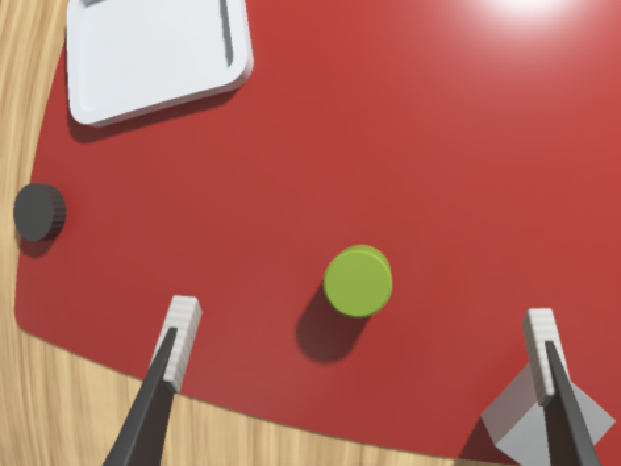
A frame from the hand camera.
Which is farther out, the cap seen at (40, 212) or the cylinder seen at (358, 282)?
the cap
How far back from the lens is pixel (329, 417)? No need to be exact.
250 mm
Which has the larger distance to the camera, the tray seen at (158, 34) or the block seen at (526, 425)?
the tray
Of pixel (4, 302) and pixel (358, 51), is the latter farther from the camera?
no
